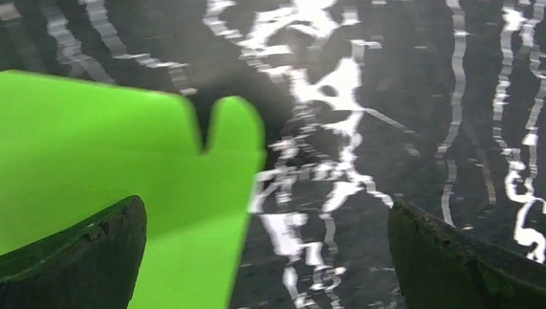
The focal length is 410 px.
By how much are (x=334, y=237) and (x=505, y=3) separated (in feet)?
0.43

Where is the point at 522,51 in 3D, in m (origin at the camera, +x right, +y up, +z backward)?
(0.117, 0.048, -0.193)

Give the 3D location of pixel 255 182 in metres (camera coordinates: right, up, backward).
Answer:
(-0.007, -0.012, -0.173)

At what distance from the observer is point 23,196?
143 mm

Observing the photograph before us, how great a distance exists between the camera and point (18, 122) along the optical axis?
0.13 metres

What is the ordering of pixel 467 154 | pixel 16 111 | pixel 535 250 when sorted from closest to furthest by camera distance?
pixel 16 111 → pixel 467 154 → pixel 535 250

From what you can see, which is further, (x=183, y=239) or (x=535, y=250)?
(x=535, y=250)

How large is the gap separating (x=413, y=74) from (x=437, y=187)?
0.06 m

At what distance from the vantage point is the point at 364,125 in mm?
180

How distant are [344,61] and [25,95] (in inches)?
4.49

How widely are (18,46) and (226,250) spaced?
4.32 inches

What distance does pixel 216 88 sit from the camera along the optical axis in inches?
5.96

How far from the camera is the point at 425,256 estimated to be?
11.2cm

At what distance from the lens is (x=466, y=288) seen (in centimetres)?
8.8

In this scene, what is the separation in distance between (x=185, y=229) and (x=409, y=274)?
0.09m

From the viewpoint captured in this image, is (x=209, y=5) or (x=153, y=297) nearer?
(x=209, y=5)

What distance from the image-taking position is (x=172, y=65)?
0.469ft

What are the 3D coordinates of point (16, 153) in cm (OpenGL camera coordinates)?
(-8.6, 0.0, -13.7)

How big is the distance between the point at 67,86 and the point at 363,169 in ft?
0.41

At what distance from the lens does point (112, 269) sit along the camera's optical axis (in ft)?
0.38

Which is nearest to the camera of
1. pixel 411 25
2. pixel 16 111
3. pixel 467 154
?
pixel 16 111

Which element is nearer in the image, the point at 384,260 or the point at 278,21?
the point at 278,21

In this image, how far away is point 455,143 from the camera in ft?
0.66
